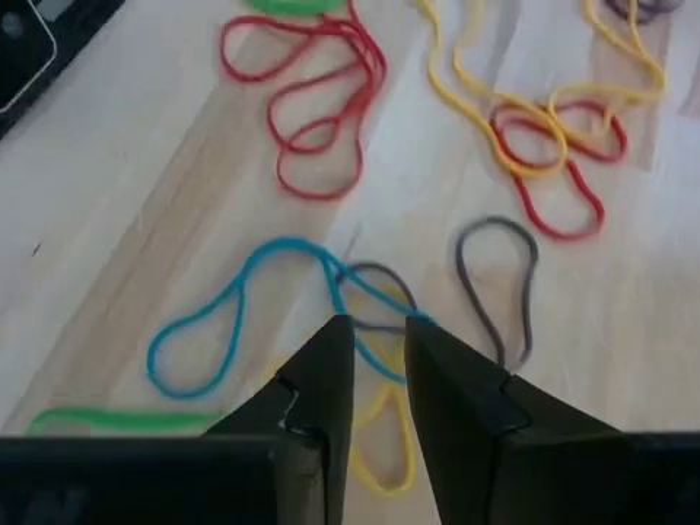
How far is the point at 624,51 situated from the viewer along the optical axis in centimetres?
26.7

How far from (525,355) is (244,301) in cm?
11.2

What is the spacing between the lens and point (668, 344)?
0.199m

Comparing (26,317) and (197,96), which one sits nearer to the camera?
(26,317)

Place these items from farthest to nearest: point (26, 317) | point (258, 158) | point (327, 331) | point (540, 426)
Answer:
point (258, 158) > point (26, 317) > point (327, 331) > point (540, 426)

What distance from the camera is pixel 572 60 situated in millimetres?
258

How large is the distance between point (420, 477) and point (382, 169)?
0.126 m

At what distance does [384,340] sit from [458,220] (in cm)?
6.4

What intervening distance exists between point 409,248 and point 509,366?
0.202 feet

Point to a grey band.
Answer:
[500, 285]

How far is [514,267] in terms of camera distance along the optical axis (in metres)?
0.204

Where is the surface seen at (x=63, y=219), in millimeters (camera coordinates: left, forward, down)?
(113, 185, -17)

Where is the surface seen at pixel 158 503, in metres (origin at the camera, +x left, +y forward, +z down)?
(0.014, 0.035, 0.018)

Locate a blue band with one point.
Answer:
[232,312]

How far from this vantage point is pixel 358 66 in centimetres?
23.6

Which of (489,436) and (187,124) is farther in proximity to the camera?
(187,124)

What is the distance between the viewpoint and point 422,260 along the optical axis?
0.653 feet

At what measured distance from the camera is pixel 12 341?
6.50 inches

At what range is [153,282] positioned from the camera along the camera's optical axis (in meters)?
0.180
